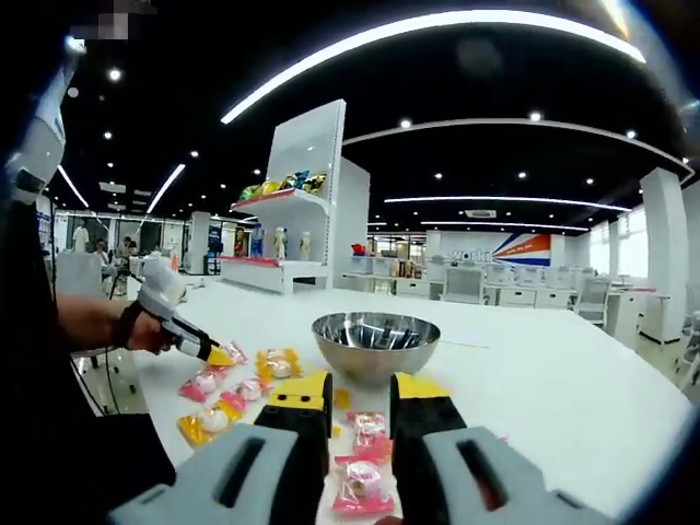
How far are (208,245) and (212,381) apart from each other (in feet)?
26.397

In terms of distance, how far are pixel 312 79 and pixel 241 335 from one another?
2.752 meters

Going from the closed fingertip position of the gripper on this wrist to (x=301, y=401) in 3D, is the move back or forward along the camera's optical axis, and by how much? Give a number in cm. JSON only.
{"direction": "back", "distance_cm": 5.5}

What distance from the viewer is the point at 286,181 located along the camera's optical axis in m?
1.163

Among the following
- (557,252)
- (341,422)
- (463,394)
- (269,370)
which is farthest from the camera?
(557,252)

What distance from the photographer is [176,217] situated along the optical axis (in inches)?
227.28

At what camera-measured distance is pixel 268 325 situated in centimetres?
58.1

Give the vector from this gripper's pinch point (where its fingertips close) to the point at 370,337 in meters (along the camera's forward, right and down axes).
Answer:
(0.267, 0.007, 0.075)

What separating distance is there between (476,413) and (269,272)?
1091 millimetres

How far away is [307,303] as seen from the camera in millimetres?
933

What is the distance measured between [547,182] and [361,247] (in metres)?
4.058

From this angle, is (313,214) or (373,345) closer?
(373,345)

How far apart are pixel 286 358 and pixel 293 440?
1.151ft

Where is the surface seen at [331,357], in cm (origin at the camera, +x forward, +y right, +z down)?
(28.6, -3.7, 12.3)

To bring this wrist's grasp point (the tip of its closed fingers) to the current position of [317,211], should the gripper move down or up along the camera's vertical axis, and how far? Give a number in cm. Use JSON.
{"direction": "up", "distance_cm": 36.9}

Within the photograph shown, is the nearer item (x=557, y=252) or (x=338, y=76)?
(x=338, y=76)

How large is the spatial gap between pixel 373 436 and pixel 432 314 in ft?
2.254

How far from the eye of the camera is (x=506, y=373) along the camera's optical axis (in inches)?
12.74

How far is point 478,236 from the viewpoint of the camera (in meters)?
5.886

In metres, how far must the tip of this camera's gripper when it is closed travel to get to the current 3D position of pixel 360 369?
0.162

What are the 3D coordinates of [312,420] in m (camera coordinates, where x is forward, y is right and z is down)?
(0.063, -0.016, 0.053)

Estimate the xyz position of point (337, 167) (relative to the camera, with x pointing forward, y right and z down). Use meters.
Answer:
(1.390, -0.146, -0.616)

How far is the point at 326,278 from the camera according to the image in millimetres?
1362

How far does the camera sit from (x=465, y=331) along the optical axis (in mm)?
597

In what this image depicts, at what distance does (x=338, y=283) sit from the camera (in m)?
3.147

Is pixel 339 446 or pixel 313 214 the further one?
pixel 313 214

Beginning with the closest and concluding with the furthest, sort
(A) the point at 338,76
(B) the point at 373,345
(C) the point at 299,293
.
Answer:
(B) the point at 373,345 → (C) the point at 299,293 → (A) the point at 338,76
